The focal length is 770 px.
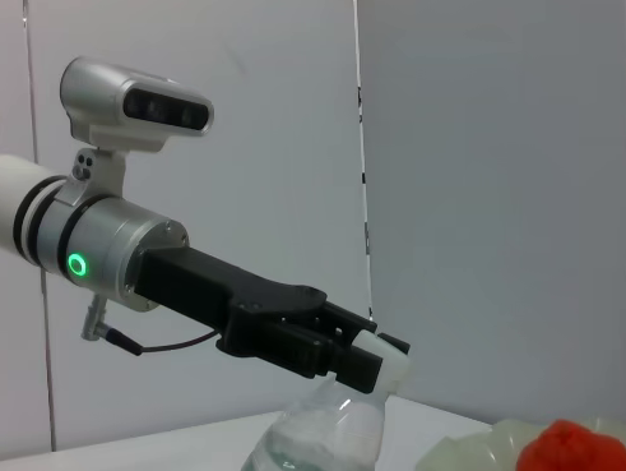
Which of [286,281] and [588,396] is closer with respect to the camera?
[588,396]

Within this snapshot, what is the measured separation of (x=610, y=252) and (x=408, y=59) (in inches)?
14.56

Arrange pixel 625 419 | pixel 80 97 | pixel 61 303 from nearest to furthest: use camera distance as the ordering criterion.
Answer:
1. pixel 80 97
2. pixel 625 419
3. pixel 61 303

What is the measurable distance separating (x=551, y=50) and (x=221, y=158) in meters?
0.41

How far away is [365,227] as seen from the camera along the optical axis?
1.06m

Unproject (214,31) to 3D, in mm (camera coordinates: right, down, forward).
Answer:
(-119, -249, 955)

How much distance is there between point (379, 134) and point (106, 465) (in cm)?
52.5

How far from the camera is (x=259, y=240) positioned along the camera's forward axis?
98.6 cm

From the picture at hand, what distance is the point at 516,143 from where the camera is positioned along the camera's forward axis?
0.82 metres

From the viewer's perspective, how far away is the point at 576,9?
2.451 ft

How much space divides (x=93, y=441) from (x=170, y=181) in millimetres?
310

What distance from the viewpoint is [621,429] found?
599 millimetres

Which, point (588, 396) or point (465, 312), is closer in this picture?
point (588, 396)

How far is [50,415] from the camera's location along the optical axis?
33.89 inches

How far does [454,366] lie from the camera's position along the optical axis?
36.54 inches

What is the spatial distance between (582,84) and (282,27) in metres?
0.41

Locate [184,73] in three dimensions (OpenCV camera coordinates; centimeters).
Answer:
(-15.4, -19.4, 93.8)

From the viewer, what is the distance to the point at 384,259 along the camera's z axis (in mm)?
1031

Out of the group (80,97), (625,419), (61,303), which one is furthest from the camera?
(61,303)

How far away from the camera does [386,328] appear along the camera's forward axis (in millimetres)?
1035

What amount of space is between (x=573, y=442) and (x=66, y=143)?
0.62 metres

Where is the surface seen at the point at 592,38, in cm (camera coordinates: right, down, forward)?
(26.5, -18.7, 73.3)
